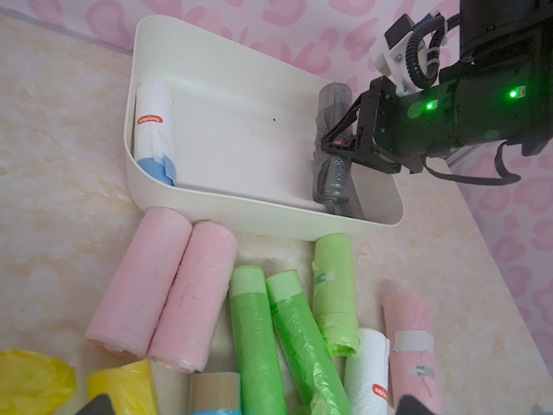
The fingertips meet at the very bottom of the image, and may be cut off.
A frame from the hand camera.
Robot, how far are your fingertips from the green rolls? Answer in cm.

20 centimeters.

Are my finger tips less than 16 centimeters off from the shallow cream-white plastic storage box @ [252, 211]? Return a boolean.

False

